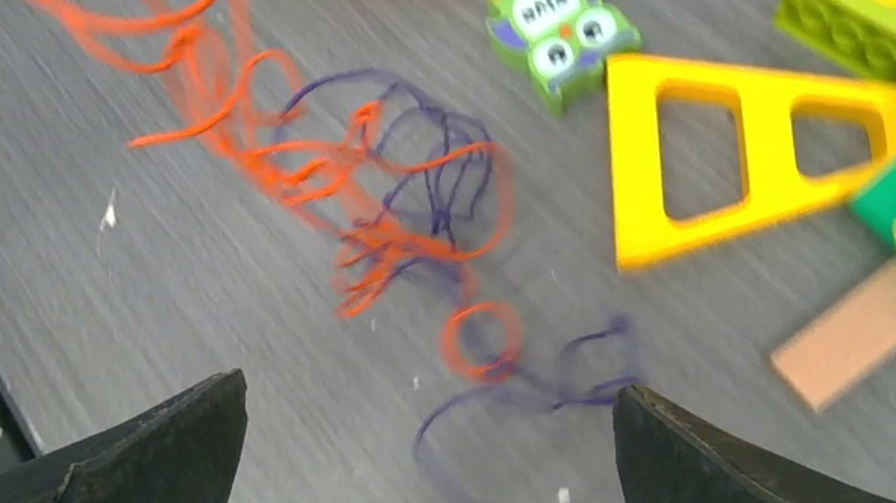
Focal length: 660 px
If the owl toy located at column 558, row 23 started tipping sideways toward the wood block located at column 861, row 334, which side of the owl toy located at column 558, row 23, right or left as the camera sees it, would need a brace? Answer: right
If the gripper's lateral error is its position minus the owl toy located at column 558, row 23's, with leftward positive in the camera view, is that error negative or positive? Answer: positive
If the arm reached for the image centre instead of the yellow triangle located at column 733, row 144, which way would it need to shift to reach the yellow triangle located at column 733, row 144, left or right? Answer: right
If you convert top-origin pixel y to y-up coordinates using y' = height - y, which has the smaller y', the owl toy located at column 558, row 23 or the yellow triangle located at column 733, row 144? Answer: the yellow triangle
